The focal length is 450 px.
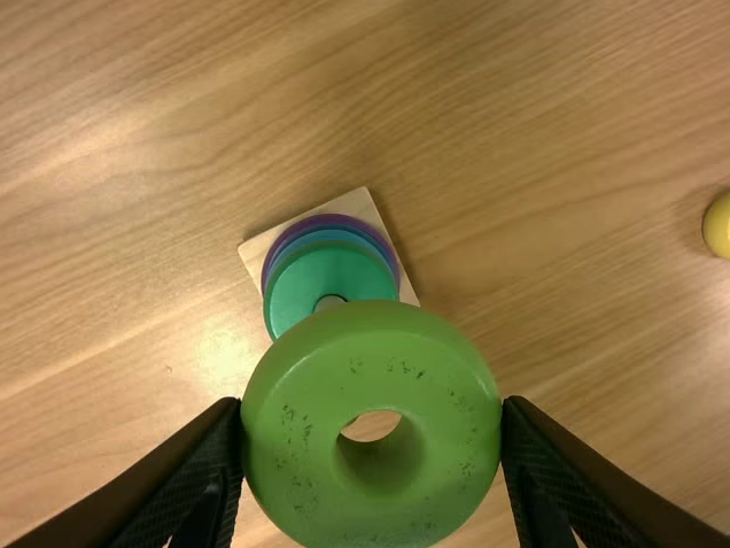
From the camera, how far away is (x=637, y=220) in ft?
0.99

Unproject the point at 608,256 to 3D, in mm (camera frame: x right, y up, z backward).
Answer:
(167, 12, -304)

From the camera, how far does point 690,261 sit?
12.22 inches

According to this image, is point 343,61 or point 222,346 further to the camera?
point 222,346

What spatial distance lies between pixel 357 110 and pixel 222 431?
0.758 feet

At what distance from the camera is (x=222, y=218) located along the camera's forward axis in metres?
0.27

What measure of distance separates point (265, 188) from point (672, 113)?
27.0cm

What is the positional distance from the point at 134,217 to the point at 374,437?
20.8 cm

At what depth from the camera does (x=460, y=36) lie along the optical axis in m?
0.27

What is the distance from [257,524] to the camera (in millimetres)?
309

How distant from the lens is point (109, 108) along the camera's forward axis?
0.26 metres

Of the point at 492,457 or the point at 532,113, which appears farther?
the point at 532,113

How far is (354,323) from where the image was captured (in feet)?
0.27

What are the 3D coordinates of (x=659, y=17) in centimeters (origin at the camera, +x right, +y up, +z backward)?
(18.8, 16.3, -28.1)

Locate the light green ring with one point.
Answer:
(290, 418)

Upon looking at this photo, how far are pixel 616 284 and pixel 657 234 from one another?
1.71 inches

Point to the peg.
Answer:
[328,302]

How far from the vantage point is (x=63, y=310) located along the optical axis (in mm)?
274
